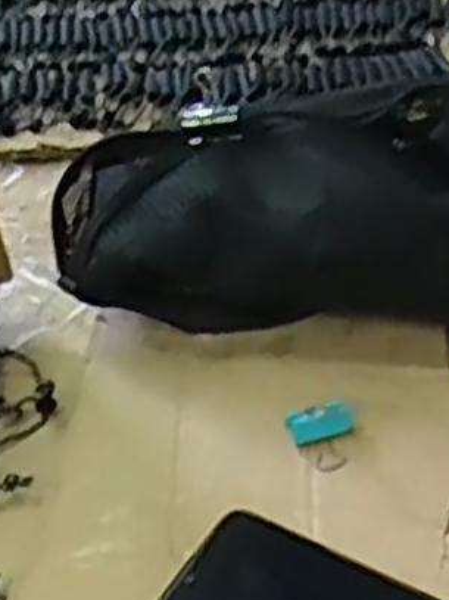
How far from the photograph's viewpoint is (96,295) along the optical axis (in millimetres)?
470

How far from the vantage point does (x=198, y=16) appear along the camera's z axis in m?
0.738

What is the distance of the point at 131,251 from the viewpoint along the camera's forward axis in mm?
450

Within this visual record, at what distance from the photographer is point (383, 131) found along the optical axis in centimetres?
45.3

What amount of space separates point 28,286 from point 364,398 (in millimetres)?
199

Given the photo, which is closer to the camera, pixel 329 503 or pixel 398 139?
pixel 329 503

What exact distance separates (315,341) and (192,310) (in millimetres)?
61

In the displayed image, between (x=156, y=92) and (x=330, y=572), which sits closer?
(x=330, y=572)

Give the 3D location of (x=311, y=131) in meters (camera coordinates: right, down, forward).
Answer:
(0.038, -0.074, 0.449)

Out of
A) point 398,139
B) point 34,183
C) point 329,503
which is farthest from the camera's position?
point 34,183

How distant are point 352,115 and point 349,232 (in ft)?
0.194

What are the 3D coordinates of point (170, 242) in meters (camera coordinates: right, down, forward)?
(-0.024, -0.026, 0.453)

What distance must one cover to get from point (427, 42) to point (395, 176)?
0.270 m

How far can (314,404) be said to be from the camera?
0.444 metres

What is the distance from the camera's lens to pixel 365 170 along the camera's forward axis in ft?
1.440

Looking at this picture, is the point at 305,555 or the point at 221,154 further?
the point at 221,154

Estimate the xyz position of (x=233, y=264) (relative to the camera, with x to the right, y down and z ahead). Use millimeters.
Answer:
(4, -16, 456)

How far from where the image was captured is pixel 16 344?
50.4cm

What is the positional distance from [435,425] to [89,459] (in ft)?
0.489

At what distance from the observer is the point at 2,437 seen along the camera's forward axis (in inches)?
17.48

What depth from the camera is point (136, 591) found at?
384 millimetres

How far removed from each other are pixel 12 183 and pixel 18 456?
23.7 centimetres

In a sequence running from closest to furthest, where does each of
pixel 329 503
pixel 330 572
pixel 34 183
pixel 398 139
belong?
pixel 330 572
pixel 329 503
pixel 398 139
pixel 34 183
